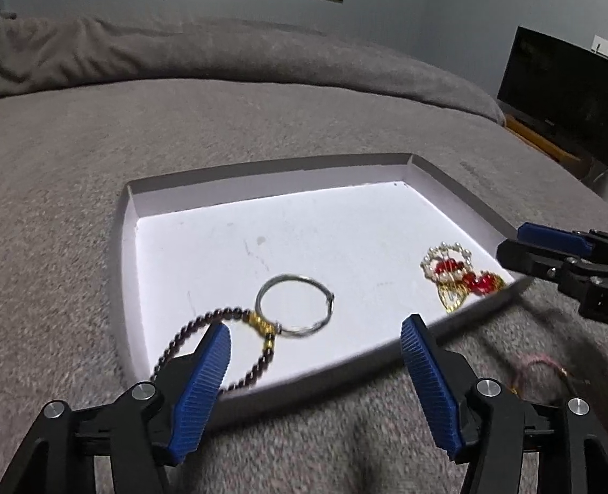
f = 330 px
Query: i need the depth for point (81, 255)
(in centimeters)
Result: about 20.4 centimetres
Query: What's the depth to point (357, 106)? (in centimeters)
Result: about 60.0 centimetres
Query: Point (449, 441) is how far from the camera? (in centimeters)
Result: about 6.4 centimetres
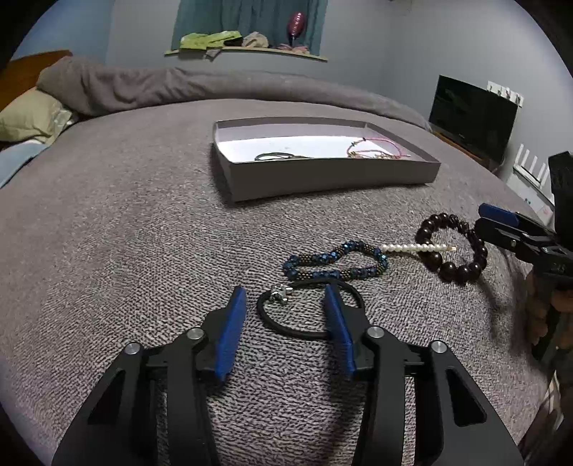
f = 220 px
Query: i need the depth for point (397, 279)
(in centimeters)
Result: about 13.9 centimetres
Query: What's the depth to point (334, 418)? (in centimeters)
Result: about 7.4 centimetres
Query: Point (228, 343) is how far from the camera? (in centimeters)
Result: about 7.7 centimetres
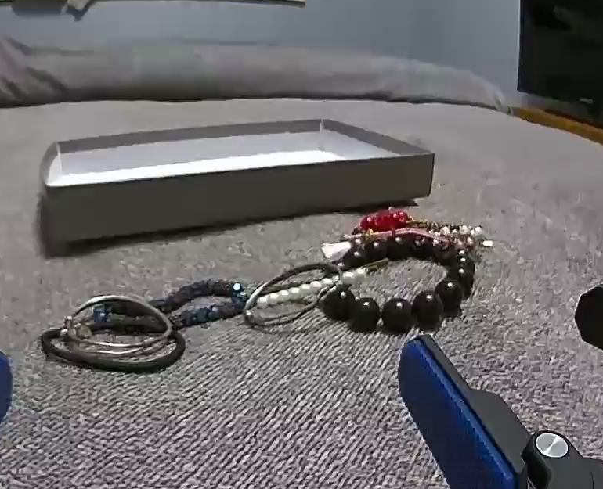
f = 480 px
Query: i need the depth for point (216, 178)
(in centimeters)
Result: about 29.6 centimetres
Query: What's the depth to point (600, 120)? (in centimeters)
Result: about 139.2 centimetres
Query: Point (595, 82) is how far from the camera? (in centimeters)
Result: about 137.0 centimetres
